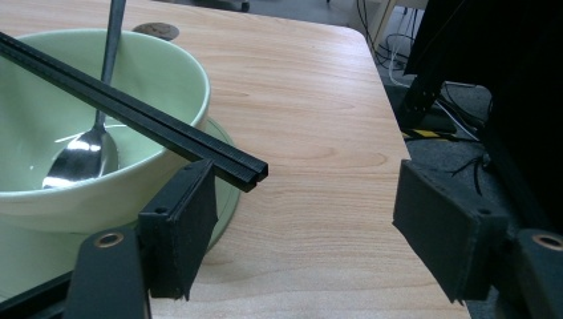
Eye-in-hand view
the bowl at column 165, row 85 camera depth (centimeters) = 17.9
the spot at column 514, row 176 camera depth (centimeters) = 97.9
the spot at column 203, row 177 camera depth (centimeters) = 8.0
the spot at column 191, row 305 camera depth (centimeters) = 14.0
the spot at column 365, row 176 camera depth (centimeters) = 21.1
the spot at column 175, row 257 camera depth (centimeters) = 6.5
